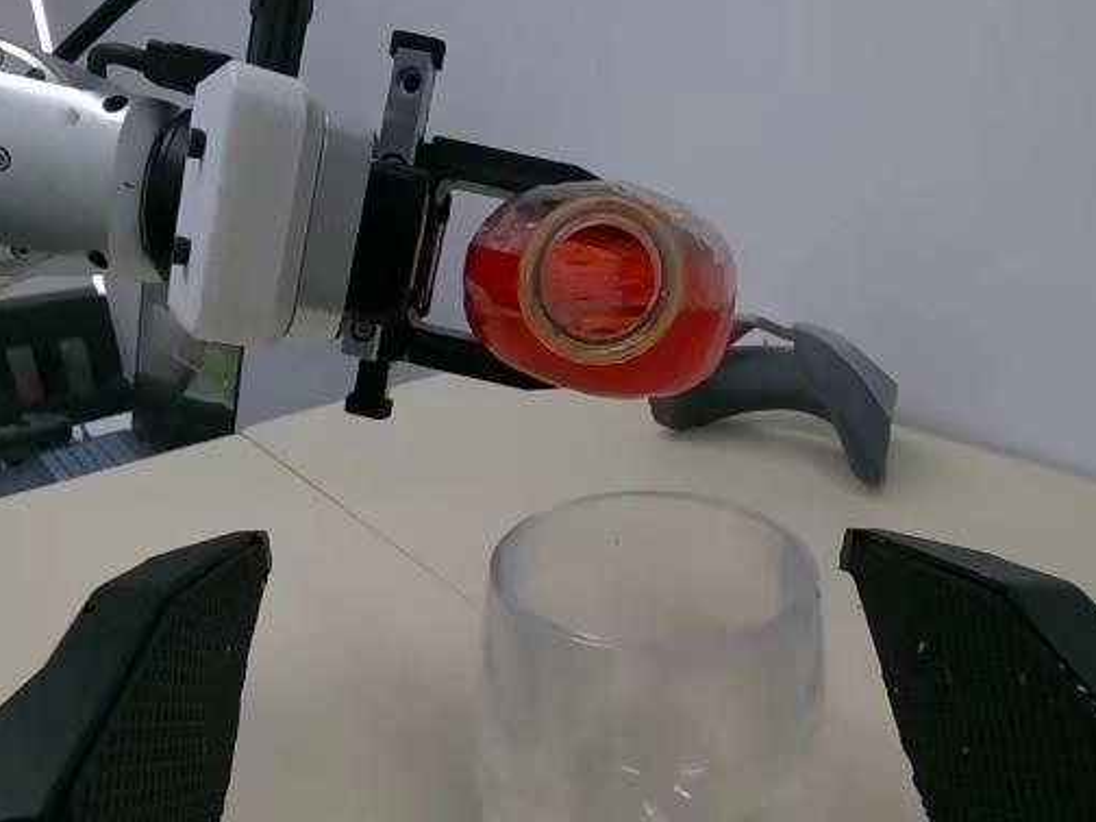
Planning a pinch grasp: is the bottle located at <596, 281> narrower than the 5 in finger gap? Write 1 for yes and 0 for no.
1
